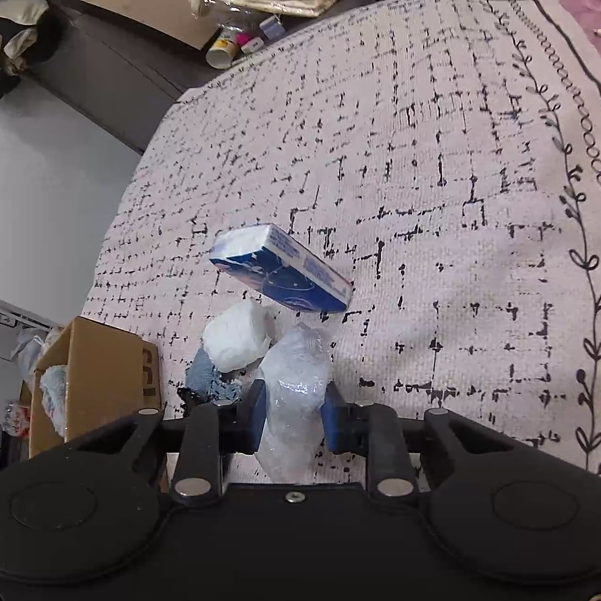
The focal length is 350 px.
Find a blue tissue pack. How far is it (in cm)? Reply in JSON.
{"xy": [263, 257], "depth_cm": 16.8}
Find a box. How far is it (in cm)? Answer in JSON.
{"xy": [112, 366], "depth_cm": 26.9}
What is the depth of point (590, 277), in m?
0.130
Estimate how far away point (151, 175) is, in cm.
49.7
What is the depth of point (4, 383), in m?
1.761
